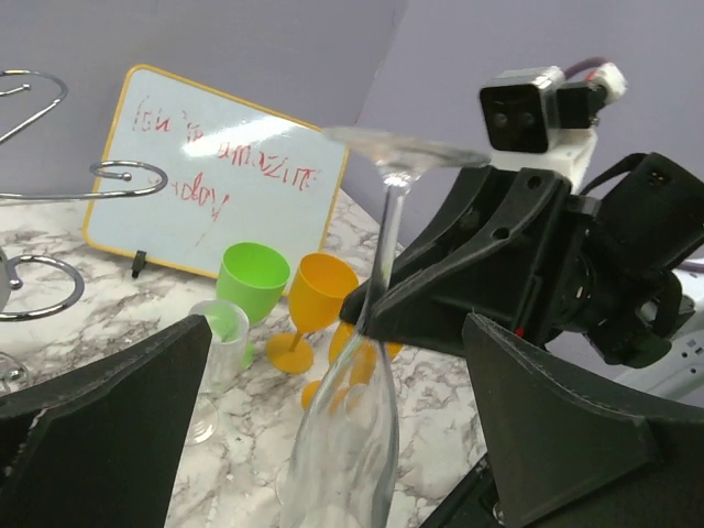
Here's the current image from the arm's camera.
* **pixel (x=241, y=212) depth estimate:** 0.678 meters
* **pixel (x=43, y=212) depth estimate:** 0.661 meters
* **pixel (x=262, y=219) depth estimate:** 0.687 meters
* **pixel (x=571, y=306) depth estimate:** 0.255 meters
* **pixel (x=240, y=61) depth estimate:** 0.757 meters
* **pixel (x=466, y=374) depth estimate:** 0.779 meters
